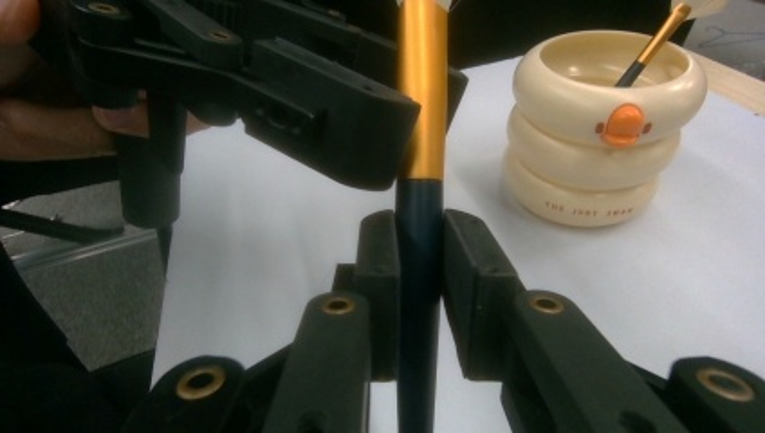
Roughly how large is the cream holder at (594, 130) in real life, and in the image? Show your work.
True span: about 12.8 cm
Edges: (588, 226), (618, 31)
Apparent span = sqrt((618 - 588)^2 + (226 - 31)^2) = 197 px
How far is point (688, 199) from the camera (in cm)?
27.4
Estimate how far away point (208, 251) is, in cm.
28.5
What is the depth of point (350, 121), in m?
0.08
